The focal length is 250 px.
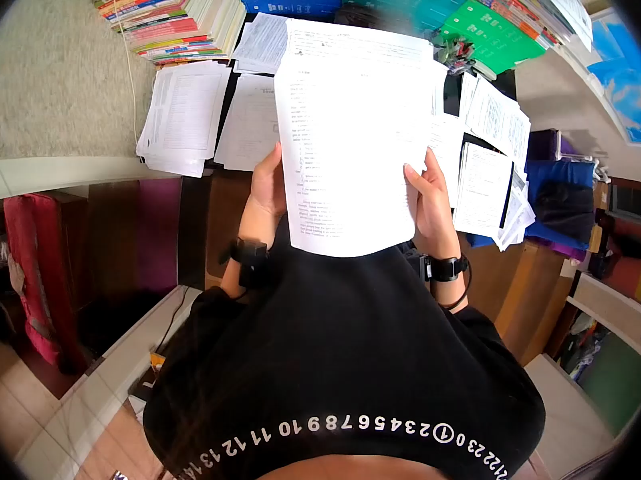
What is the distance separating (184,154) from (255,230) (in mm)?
459

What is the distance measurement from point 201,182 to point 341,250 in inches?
55.01

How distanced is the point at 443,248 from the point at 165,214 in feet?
5.420

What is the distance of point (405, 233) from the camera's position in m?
0.357

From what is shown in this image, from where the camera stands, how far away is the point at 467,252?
1498mm

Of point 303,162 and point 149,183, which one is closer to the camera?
point 303,162

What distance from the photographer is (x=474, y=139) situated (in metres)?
0.655

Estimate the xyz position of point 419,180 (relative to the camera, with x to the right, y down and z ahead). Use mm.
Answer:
(137, -80, 312)

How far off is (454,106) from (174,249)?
174.2 cm

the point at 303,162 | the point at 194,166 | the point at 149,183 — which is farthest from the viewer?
the point at 149,183

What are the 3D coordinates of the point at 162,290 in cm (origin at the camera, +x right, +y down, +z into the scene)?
(-115.4, 38.6, 150.9)

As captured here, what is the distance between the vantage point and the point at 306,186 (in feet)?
0.912

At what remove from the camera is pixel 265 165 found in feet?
0.962

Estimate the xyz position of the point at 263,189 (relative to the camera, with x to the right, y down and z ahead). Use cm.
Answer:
(-7.7, -6.8, 32.3)

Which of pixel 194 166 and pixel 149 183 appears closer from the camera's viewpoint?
pixel 194 166

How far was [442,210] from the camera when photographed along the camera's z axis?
31.0 centimetres

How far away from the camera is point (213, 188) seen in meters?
1.403

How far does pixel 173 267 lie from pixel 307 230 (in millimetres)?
1581

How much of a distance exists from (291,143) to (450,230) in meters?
0.248

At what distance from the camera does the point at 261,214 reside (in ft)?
1.159

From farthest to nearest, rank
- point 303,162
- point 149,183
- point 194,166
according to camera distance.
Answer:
point 149,183, point 194,166, point 303,162

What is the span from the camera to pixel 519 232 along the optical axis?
1.009m
